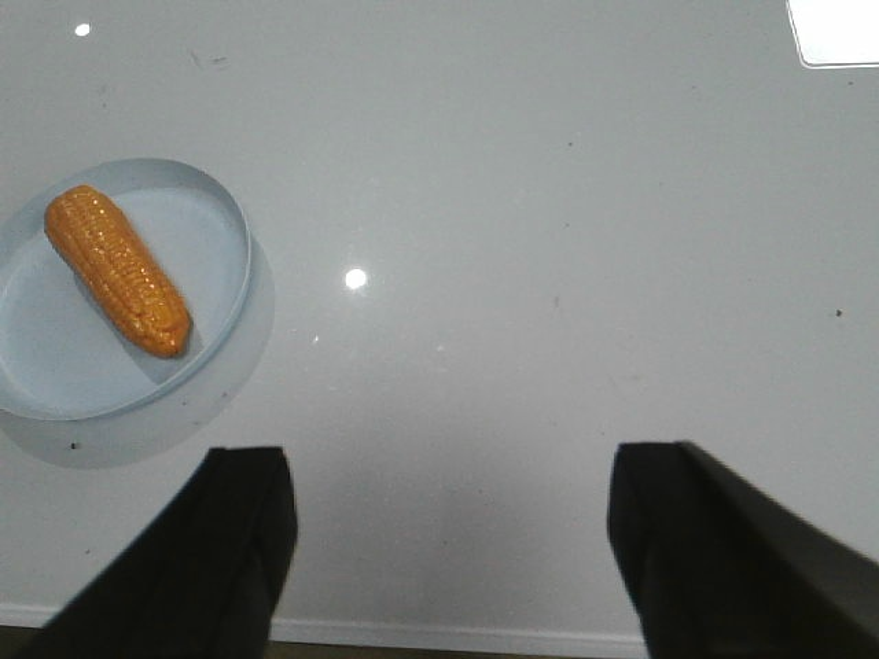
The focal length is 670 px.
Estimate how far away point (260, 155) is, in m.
0.47
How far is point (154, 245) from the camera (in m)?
0.45
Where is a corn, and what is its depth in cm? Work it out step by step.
Location: (89, 232)
Endpoints: (92, 294), (149, 251)
Apparent size = sqrt((149 - 92)^2 + (294 - 251)^2) = 71 px
True size: about 4.0 cm
Depth = focal length * true size / apparent size = 670 * 4.0 / 71 = 37.7 cm
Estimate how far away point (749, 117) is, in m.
0.44
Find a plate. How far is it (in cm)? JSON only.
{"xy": [69, 367], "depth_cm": 40.9}
